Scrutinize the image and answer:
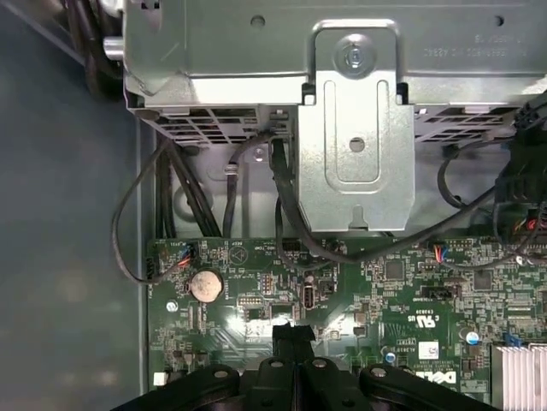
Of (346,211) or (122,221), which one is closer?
(346,211)

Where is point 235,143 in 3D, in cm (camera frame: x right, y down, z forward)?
(-2.6, -4.5, 22.9)

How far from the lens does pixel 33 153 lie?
0.124 m

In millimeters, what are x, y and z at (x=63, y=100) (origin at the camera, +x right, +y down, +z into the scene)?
(-89, -46, 141)

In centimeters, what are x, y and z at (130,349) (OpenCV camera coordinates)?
(-8.6, 8.4, 20.3)

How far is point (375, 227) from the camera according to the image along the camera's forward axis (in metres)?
0.140

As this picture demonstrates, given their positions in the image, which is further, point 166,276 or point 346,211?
point 166,276

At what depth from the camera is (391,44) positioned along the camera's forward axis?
14.0 cm

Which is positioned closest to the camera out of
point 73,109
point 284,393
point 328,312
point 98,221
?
point 284,393

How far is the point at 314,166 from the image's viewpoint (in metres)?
0.141

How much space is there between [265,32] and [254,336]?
0.585 feet

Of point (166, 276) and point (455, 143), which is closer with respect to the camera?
point (166, 276)

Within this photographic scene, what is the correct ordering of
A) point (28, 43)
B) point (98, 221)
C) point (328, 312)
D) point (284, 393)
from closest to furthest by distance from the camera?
point (284, 393) < point (28, 43) < point (98, 221) < point (328, 312)

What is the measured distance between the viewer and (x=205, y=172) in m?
0.240

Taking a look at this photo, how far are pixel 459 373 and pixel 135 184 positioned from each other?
0.787 feet

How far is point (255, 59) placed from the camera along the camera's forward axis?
0.460 ft

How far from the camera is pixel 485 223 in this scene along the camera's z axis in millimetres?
234

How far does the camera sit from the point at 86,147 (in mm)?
158

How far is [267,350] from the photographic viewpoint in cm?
22.0

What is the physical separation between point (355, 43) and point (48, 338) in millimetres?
170

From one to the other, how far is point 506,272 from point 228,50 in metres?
0.220

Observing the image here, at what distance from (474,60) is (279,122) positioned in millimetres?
89

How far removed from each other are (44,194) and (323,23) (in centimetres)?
13.1
